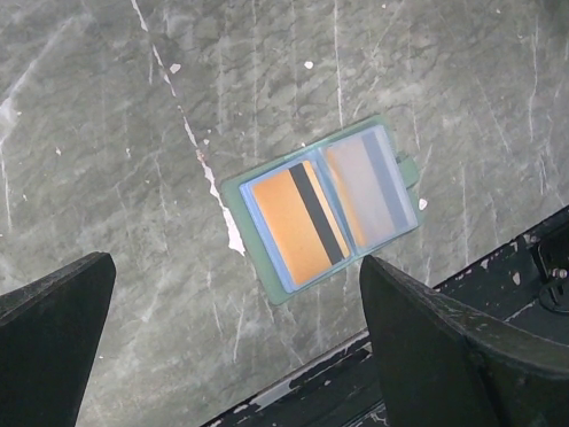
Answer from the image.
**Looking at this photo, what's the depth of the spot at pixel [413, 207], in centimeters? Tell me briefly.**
I'd say 41.0 centimetres.

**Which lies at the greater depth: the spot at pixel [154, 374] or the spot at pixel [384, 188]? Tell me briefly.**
My answer is the spot at pixel [384, 188].

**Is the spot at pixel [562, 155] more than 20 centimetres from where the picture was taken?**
Yes

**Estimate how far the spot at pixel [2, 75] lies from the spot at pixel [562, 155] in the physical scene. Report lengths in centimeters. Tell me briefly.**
Straight line: 51.8 centimetres.

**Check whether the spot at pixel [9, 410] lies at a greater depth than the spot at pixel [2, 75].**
No

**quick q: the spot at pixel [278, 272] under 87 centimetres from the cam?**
Yes

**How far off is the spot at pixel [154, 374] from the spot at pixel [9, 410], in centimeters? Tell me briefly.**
Around 24.8 centimetres.

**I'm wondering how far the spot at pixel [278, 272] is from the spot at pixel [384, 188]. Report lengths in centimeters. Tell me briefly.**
11.4 centimetres

